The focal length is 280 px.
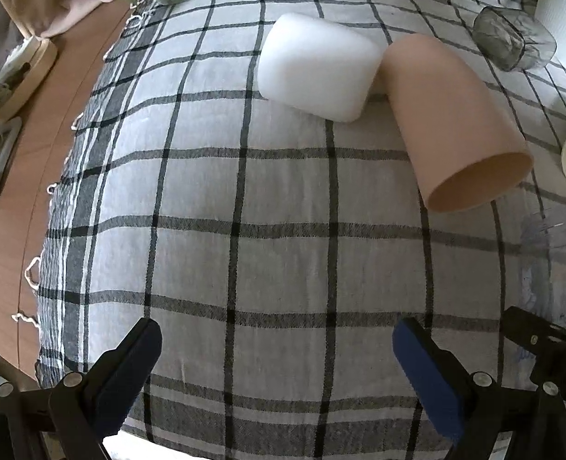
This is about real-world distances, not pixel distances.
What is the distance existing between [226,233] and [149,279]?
0.06m

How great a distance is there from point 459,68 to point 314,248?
143 mm

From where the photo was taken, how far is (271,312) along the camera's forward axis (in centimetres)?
15.7

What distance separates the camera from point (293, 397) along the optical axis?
14.2 cm

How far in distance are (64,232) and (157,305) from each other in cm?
11.8

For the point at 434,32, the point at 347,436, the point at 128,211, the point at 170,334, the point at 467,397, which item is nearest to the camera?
the point at 467,397

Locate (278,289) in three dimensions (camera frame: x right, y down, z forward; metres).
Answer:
(-0.002, 0.034, 0.160)

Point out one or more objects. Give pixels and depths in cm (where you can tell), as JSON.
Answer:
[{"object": "cloth", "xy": [233, 249], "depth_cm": 16.9}, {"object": "dark glass", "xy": [510, 37]}, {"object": "white cup", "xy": [317, 65], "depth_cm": 13.7}, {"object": "pink cup", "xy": [455, 121], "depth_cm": 11.0}]

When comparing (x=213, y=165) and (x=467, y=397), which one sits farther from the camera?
(x=213, y=165)

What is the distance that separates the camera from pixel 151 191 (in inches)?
7.31

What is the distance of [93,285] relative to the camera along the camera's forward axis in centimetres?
17.3

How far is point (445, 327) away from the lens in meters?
0.14

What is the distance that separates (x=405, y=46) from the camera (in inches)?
5.43

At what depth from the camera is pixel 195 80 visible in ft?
0.68

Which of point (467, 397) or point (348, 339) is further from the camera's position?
point (348, 339)

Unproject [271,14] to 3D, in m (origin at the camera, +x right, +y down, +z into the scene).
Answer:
(-0.011, -0.222, 0.228)

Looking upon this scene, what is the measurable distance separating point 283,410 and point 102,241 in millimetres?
171

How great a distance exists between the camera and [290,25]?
0.13 metres
